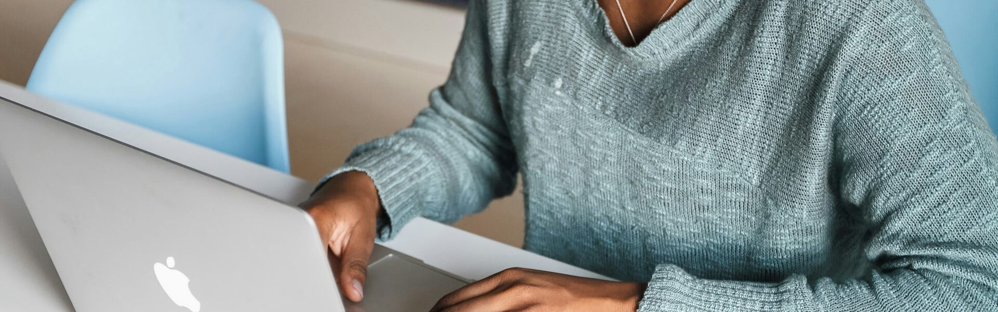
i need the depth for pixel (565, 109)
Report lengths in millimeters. 1261 mm
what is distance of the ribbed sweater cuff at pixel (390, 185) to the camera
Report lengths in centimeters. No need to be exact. 126 cm
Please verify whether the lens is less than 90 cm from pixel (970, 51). No
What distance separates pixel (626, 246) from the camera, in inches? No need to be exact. 51 in
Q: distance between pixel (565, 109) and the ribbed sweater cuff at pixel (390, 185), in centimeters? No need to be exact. 22 cm
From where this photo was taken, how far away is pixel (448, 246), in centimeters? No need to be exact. 121 cm
